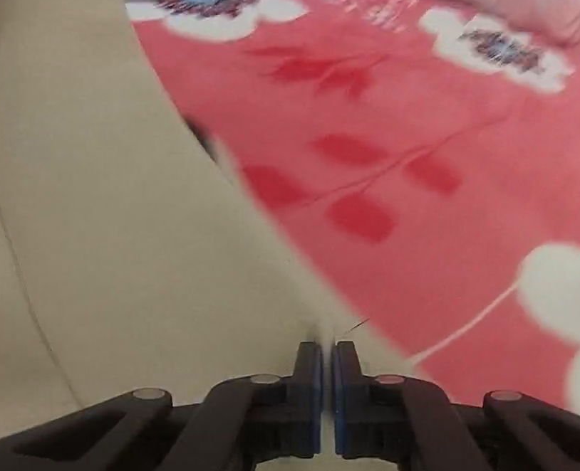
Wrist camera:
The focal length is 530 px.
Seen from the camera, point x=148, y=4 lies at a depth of 58 cm.
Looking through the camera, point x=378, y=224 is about 36 cm away.
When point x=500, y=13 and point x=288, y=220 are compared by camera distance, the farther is point x=500, y=13.
